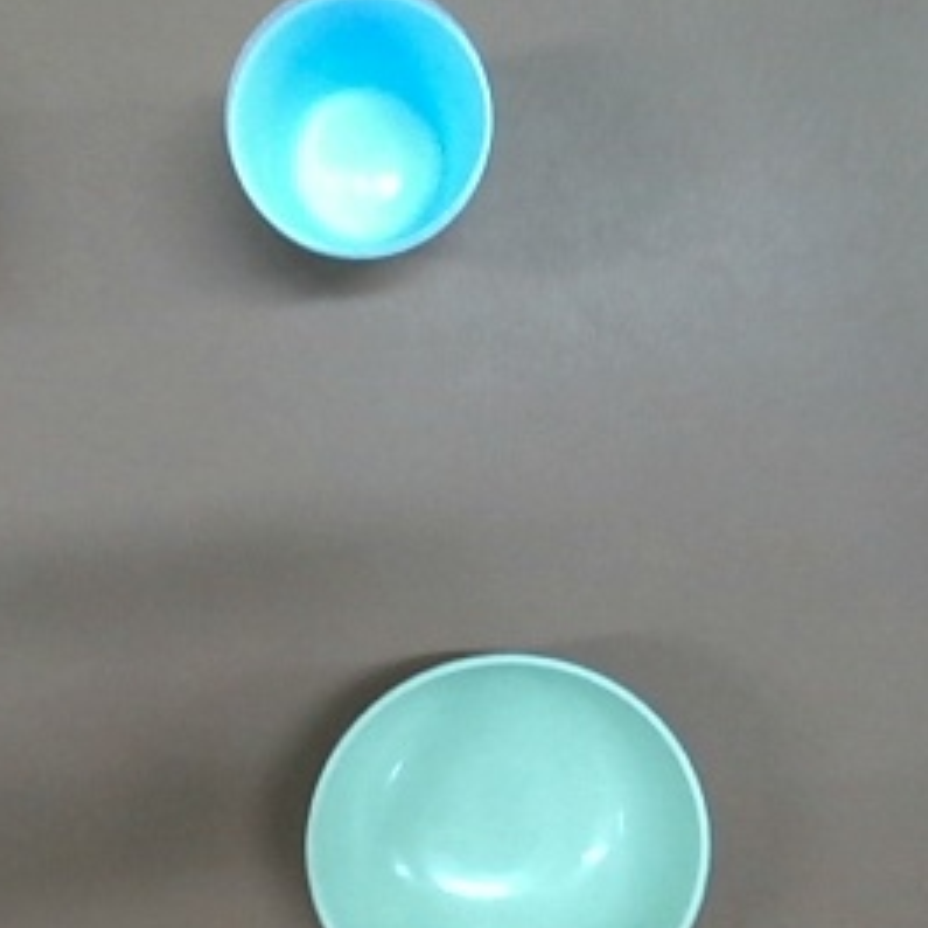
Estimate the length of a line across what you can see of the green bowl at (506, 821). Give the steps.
Real size ≈ 14.1 cm
Edge pixels: (306, 847), (709, 847)
Size in the image = 709 - 306 = 403 px
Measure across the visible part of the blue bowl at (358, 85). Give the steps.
Real size ≈ 8.1 cm
Edge pixels: (229, 119), (492, 119)
Size in the image = 492 - 229 = 263 px
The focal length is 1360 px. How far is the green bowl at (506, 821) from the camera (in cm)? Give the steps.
Depth = focal length * real size / size in the image = 1360 * 14.1 / 403 = 47.6 cm
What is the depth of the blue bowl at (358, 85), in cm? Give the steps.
Depth = focal length * real size / size in the image = 1360 * 8.1 / 263 = 41.9 cm
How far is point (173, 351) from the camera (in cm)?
48.0
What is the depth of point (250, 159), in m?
0.429
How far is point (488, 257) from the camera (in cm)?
47.0
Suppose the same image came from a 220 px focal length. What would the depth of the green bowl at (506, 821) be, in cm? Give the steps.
Depth = focal length * real size / size in the image = 220 * 14.1 / 403 = 7.7 cm
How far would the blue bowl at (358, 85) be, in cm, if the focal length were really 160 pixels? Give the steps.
Depth = focal length * real size / size in the image = 160 * 8.1 / 263 = 4.9 cm
